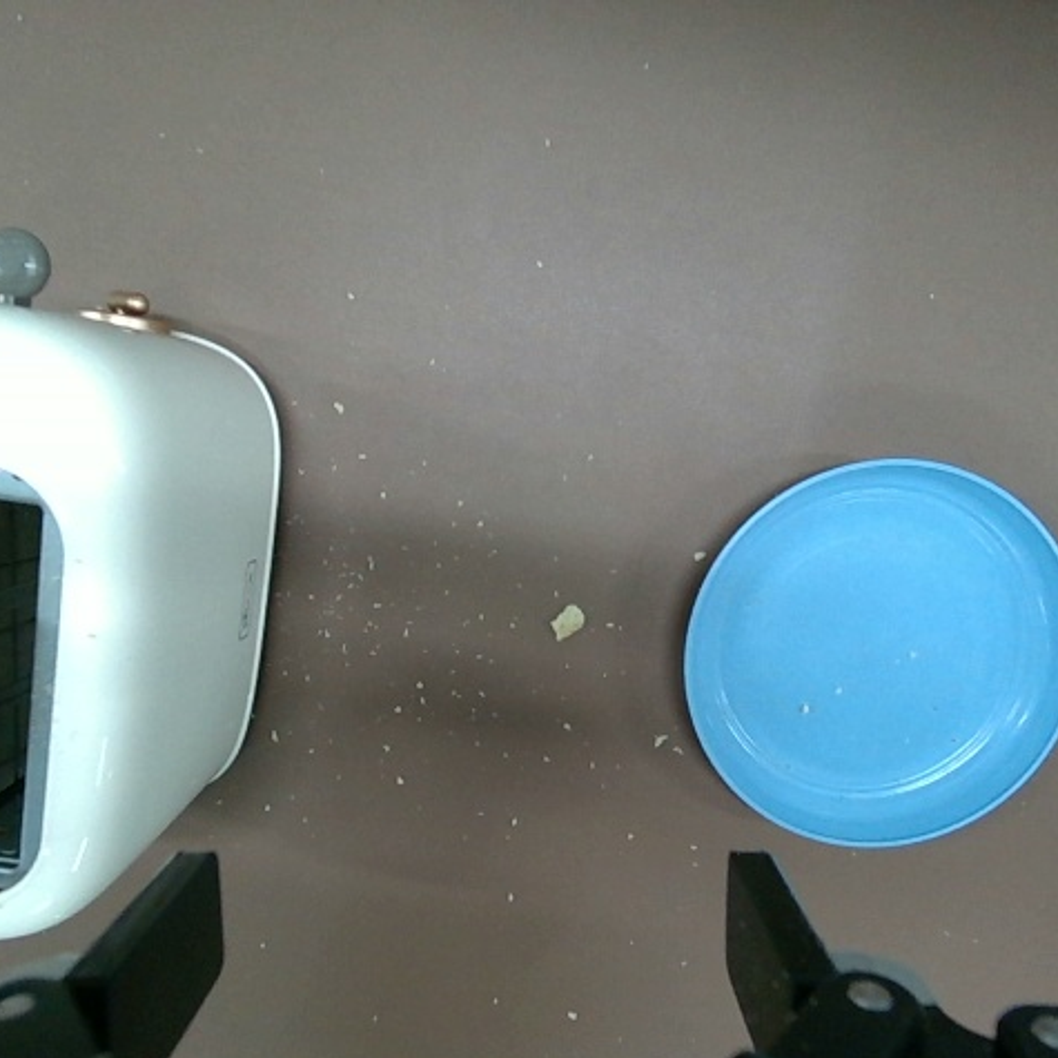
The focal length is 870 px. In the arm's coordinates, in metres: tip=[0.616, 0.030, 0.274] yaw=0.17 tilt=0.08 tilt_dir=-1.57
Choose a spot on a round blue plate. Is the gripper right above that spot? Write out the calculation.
Round blue plate: pixel (883, 651)
Going straight down, the gripper lands at: (519, 571)
Error right in the image ≈ 0.187 m
Error up in the image ≈ -0.044 m
Image right, in the arm's axes = (cos(yaw), sin(yaw)) = (cos(0.17), sin(0.17)) = (0.986, 0.169)
Image up, in the arm's axes = (-sin(yaw), cos(yaw)) = (-0.169, 0.986)
Move = error right * image right + error up * image up = 0.187 * (0.986, 0.169) + (-0.044) * (-0.169, 0.986) = (0.192, -0.012) m
New position = tip + move = (0.616, 0.030) + (0.192, -0.012) = (0.808, 0.018) m
Length of the move = sqrt(0.192^2 + (-0.012)^2) = 0.192 m
Lined up (within 0.02 m)? 0.192 >= 0.02, so no
